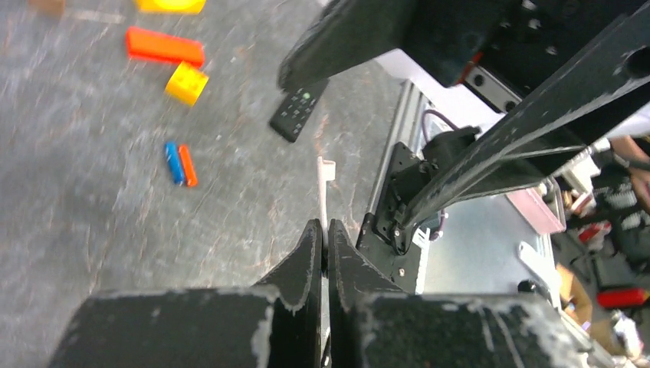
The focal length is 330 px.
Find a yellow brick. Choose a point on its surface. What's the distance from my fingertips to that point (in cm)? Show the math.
Where the fingertips would meet: pixel (325, 226), depth ≈ 14.9 cm
Yellow brick: pixel (185, 84), depth ≈ 34.5 cm
Ahead = object depth - fingertip depth = 34.5 - 14.9 = 19.6 cm
Right of the fingertips ≈ -14.9 cm
Down from the fingertips ≈ -12.4 cm
Straight-line distance = sqrt(ahead^2 + right^2 + down^2) = sqrt(19.6^2 + (-14.9)^2 + (-12.4)^2) = 27.6 cm
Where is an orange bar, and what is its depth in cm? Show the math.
Position in the image: (183, 151)
Edge pixels: (182, 144), (193, 186)
Span in the image = sqrt((193 - 182)^2 + (186 - 144)^2) = 43 px
Real span ≈ 4.5 cm
Depth = focal length * real span / span in the image = 330 * 4.5 / 43 = 34.5 cm
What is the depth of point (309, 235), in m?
0.12
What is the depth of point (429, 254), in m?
0.53
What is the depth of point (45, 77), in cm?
28.3
